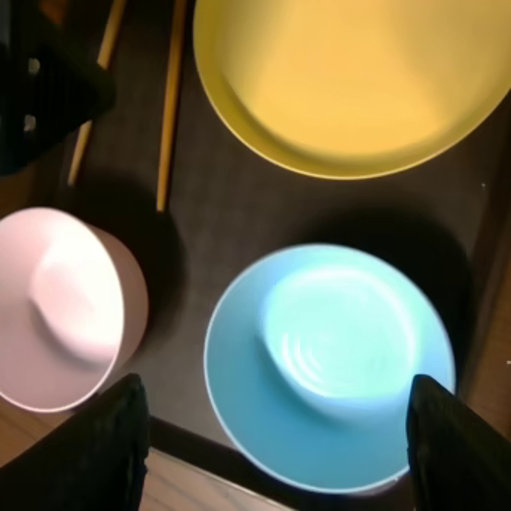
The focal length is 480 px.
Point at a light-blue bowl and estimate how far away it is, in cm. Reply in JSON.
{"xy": [327, 330], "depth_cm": 26.9}
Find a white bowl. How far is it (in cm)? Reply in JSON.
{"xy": [54, 302], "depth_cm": 33.1}
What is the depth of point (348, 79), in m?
0.28
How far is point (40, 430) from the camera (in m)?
0.34
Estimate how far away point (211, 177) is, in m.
0.30
